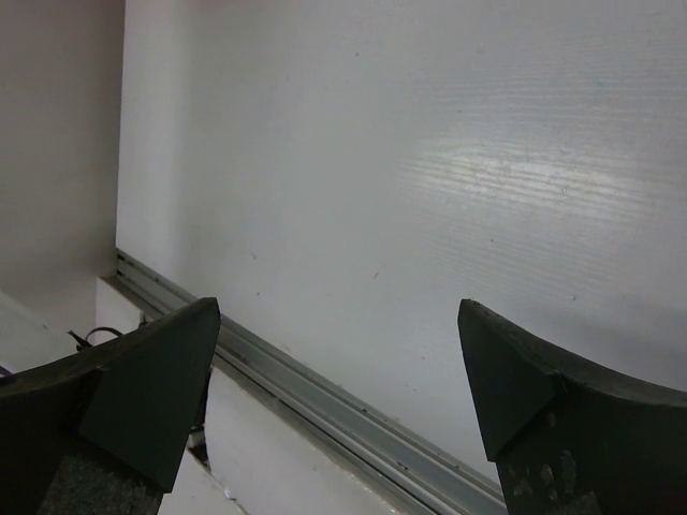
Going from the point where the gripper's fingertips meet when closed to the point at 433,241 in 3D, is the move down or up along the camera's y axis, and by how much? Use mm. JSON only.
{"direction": "up", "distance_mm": 28}

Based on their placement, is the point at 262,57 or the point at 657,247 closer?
the point at 657,247

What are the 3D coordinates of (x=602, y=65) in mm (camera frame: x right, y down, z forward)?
(135, -102, 226)

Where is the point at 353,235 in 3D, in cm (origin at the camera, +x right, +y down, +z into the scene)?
(0.0, -1.6, 35.2)

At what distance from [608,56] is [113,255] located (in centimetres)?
79.2

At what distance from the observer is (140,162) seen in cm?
62.8

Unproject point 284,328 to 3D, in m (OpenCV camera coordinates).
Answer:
(-0.068, 0.074, 0.420)

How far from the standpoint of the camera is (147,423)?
9.9cm

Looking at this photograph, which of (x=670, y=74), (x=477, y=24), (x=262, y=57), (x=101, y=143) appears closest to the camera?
(x=670, y=74)

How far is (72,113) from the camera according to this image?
0.665 m

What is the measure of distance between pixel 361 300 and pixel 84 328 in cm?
64.8

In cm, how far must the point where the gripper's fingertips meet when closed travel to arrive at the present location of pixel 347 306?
21.3

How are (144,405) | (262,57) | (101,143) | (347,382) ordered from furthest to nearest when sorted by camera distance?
(101,143)
(262,57)
(347,382)
(144,405)

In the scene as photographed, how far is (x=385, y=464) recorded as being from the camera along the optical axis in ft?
1.151

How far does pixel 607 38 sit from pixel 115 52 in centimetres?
73.4

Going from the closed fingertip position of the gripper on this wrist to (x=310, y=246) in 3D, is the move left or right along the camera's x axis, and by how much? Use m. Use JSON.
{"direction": "left", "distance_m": 0.033}

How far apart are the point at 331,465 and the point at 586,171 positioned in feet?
1.031

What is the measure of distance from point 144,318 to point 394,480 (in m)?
0.461

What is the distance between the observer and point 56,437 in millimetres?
69

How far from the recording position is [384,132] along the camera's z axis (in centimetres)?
32.6

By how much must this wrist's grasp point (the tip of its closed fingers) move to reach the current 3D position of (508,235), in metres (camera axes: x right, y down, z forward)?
(0.104, -0.031, 0.117)

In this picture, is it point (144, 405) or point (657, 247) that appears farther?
point (657, 247)

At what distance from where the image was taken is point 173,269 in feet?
1.886

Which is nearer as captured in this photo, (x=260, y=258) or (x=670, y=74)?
(x=670, y=74)

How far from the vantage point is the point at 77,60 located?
2.146 ft

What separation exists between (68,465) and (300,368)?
34.7 cm

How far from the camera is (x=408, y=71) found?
1.012ft
